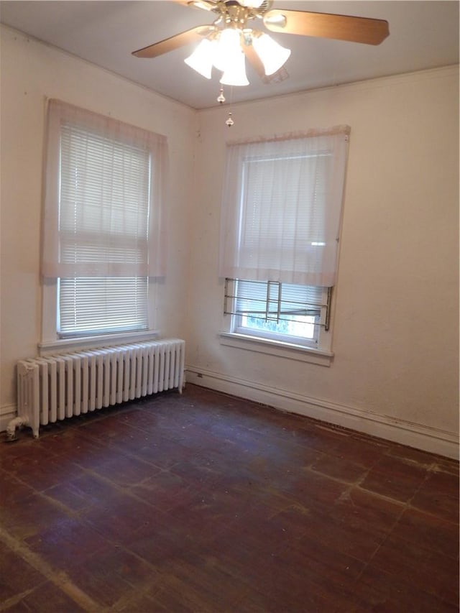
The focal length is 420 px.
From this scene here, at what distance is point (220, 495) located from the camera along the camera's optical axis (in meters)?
2.50

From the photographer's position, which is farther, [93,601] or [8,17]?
[8,17]

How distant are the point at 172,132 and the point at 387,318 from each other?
272 centimetres

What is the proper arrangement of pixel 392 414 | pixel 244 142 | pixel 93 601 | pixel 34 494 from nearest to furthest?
pixel 93 601 < pixel 34 494 < pixel 392 414 < pixel 244 142

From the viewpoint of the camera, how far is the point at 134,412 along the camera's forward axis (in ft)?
12.1

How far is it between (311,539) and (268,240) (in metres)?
2.49

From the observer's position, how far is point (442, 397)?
3.15 metres

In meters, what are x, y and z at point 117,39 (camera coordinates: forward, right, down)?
(2.95, -0.80, -1.90)

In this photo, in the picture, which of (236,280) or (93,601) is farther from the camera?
(236,280)

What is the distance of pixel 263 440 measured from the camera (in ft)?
10.8

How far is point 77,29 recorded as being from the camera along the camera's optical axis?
2.86 m

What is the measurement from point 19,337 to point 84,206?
1.16m

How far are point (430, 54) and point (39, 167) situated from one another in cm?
292

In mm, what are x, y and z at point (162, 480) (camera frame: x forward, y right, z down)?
(2623, -424, 1096)

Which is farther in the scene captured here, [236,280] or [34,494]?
[236,280]

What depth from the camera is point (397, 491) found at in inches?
105

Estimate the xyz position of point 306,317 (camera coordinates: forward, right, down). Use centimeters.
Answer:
(379, 70, 10)

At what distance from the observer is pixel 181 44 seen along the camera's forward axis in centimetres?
224

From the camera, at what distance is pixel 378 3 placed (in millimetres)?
2350

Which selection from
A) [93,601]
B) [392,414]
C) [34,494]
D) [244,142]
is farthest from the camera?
[244,142]

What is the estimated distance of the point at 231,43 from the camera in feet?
6.65

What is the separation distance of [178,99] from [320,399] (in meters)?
3.18

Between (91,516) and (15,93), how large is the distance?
2856 mm
